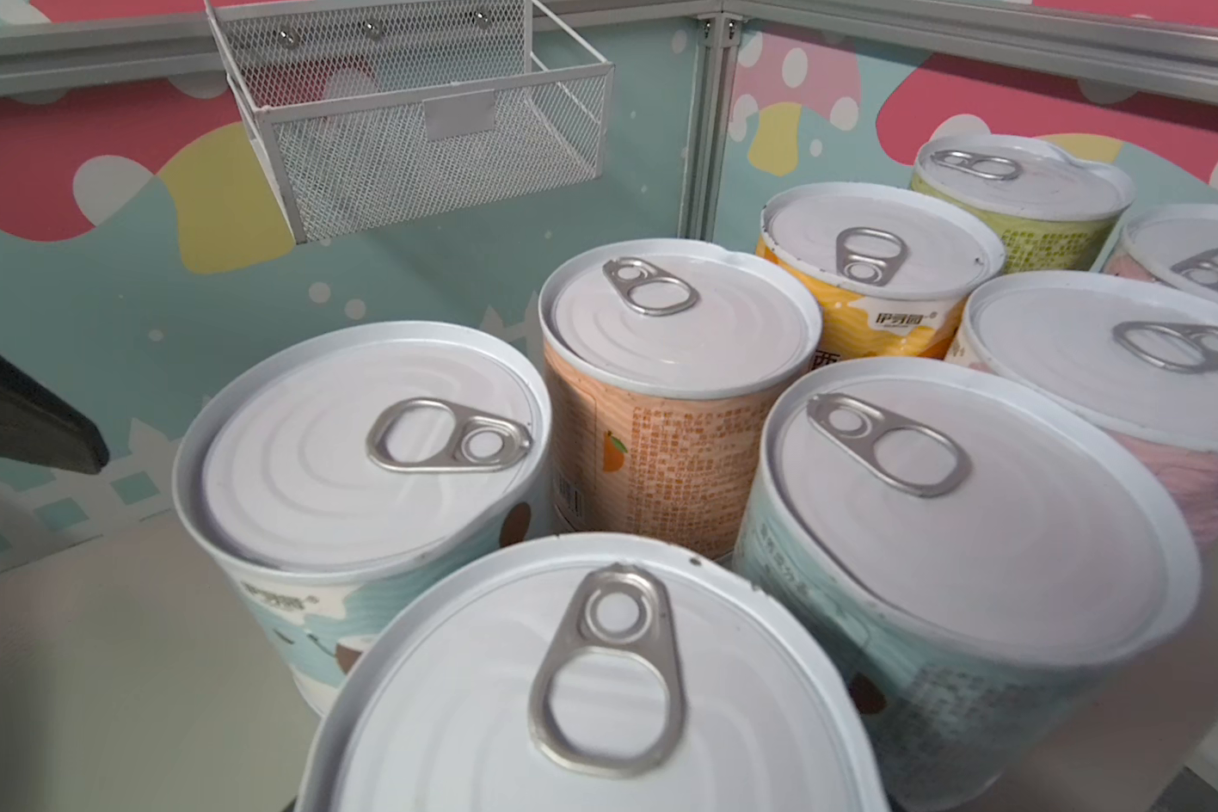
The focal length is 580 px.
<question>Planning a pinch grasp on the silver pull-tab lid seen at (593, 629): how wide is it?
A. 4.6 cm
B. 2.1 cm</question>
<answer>B.</answer>
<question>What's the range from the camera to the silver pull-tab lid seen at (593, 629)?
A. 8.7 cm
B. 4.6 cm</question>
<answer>A.</answer>
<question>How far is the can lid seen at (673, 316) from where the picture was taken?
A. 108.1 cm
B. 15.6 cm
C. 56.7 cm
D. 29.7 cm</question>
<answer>B.</answer>
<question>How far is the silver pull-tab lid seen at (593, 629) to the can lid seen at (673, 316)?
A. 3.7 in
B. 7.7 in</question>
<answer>A.</answer>
